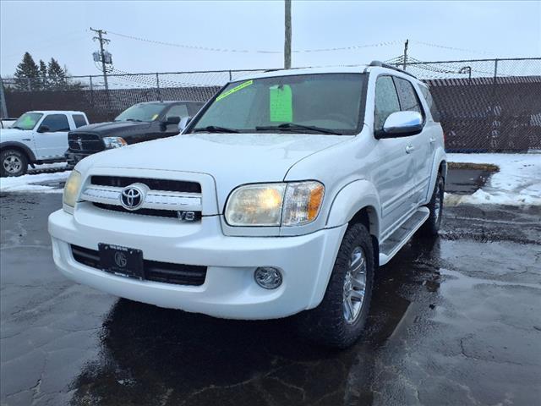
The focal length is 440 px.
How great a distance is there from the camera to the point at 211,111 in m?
4.06

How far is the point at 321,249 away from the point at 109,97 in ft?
56.3

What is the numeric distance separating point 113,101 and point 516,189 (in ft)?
48.5

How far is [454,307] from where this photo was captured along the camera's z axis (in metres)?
3.46

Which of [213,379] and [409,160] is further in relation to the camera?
[409,160]

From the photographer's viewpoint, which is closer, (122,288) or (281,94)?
(122,288)

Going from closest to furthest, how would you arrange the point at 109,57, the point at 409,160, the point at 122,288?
the point at 122,288 → the point at 409,160 → the point at 109,57

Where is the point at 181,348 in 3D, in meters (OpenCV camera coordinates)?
(-0.59, 0.96, 2.90)

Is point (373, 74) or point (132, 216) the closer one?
point (132, 216)

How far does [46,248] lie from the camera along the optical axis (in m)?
5.24

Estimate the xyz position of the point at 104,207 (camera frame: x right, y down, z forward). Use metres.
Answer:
(-1.03, 0.03, 2.72)

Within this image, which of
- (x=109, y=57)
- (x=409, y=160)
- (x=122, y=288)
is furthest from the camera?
(x=109, y=57)

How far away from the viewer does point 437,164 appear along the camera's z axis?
500cm

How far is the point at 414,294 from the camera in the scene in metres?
3.72

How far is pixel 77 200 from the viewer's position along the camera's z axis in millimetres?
2791

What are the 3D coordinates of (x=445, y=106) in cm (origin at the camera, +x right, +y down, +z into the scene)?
(505, -276, 1263)

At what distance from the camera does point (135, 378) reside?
2.58 metres

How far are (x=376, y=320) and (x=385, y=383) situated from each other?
2.59ft

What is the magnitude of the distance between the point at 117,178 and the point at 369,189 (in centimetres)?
157

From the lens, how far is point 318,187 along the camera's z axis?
2.36 metres

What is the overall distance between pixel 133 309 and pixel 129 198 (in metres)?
1.38

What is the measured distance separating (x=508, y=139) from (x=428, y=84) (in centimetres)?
270

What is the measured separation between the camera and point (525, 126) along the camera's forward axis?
39.6 ft
